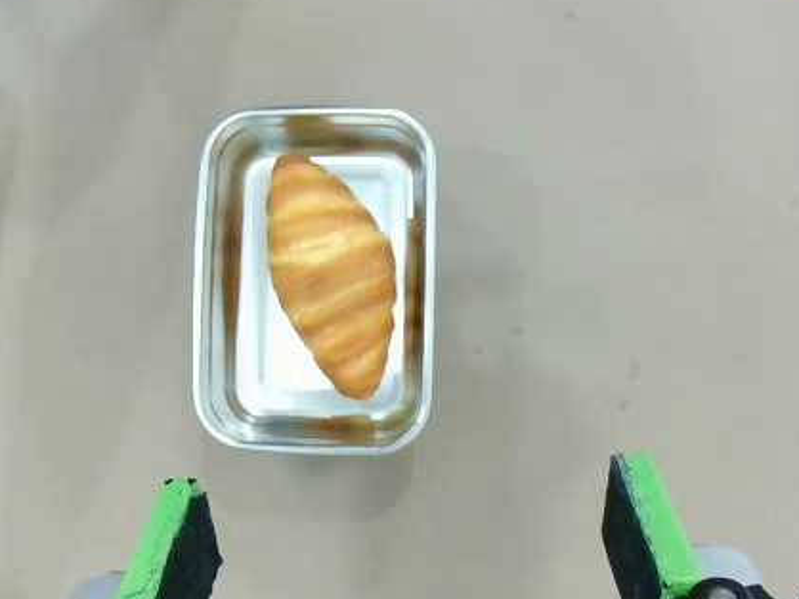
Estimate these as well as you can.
**Question:** Is the croissant at (329, 251) small enough across to fit a 2 inches opening? (yes/no)
**Answer:** no

**Question:** If you measured the croissant at (329, 251) with a tape, what would you get along its longest side, in inches? Just the number.
**Answer:** 4.6

**Question:** Tell me the distance between the container at (262, 395) and the croissant at (329, 251). (in inches) Just the number.
**Answer:** 4.2

